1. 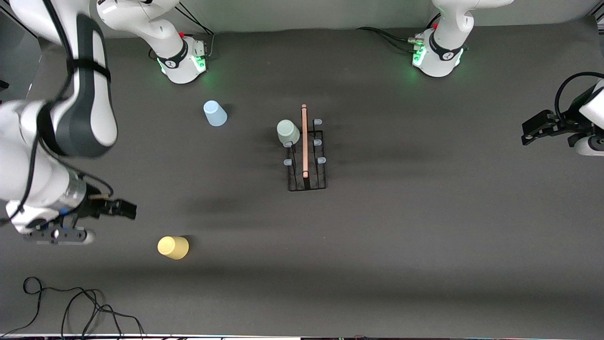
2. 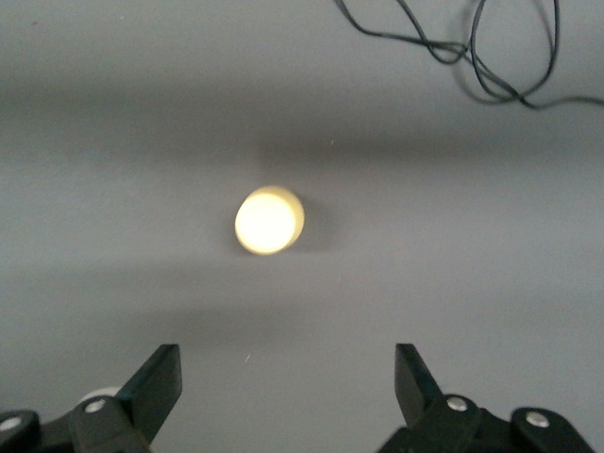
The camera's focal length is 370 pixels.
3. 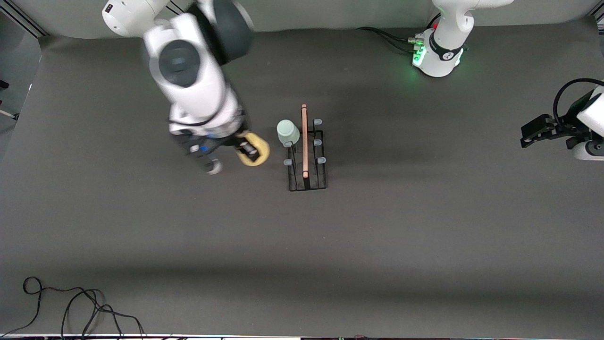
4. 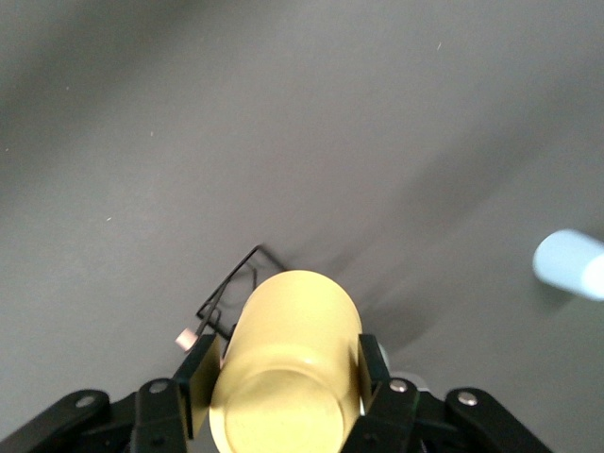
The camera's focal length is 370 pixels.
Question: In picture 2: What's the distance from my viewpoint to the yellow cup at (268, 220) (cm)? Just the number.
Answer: 35.1

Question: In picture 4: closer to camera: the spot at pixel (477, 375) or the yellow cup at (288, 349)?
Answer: yellow cup at (288, 349)

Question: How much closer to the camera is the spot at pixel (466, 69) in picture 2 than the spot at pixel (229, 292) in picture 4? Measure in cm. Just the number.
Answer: 7.6

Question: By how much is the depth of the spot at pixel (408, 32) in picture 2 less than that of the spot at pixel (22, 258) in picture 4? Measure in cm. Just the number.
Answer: 6.4

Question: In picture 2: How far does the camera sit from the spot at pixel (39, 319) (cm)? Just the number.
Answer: 44.5

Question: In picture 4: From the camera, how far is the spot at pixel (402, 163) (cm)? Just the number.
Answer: 47.7

